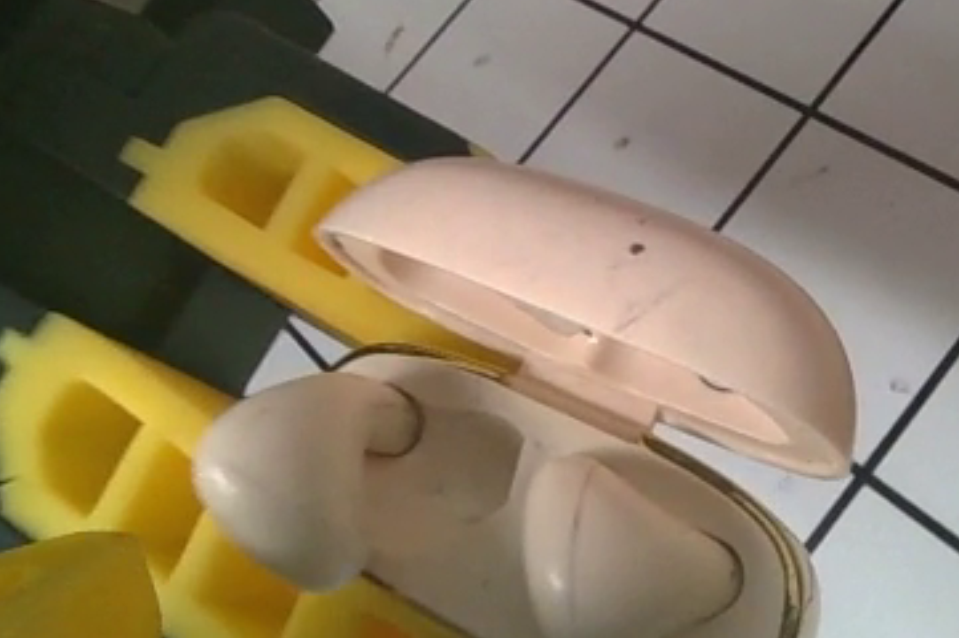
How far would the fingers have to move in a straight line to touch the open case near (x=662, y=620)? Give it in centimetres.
0.9 centimetres
